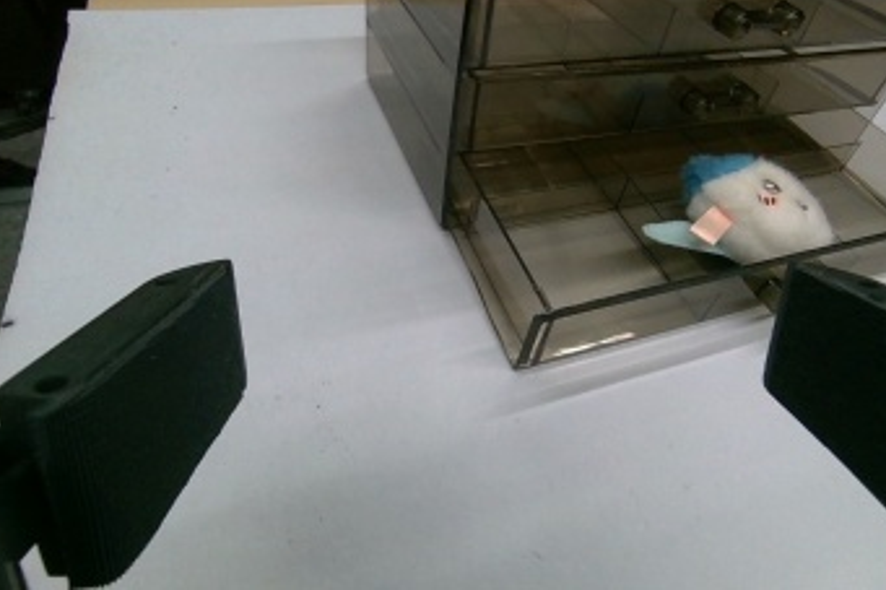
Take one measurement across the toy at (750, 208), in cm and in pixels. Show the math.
True size ≈ 5.6 cm
Endpoints: (683, 192), (830, 229)
Apparent size = √((830 − 683)² + (229 − 192)²) = 152 px
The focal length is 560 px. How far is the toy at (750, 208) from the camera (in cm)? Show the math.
Distance = focal length × true size / apparent size = 560 × 5.6 / 152 = 20.6 cm
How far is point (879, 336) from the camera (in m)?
0.075
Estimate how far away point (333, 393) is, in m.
0.180
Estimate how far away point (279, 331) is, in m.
0.193
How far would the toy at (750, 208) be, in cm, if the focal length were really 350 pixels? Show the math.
Distance = focal length × true size / apparent size = 350 × 5.6 / 152 = 12.9 cm
